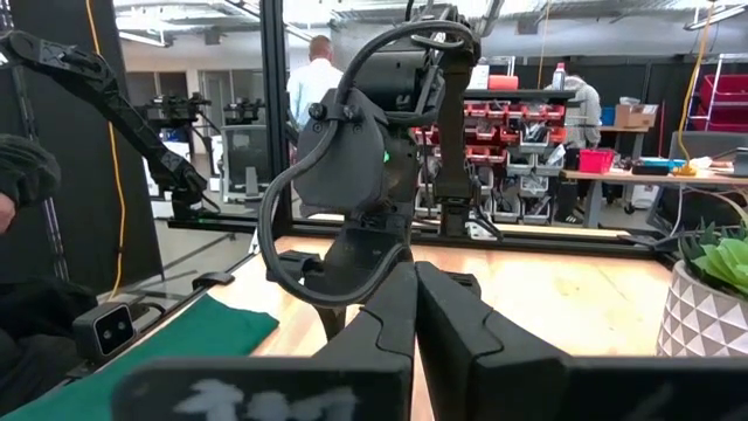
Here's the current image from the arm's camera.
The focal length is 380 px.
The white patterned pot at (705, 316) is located 31 centimeters from the end effector's fingertips.
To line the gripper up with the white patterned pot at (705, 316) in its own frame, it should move 25 centimeters right and 12 centimeters down.
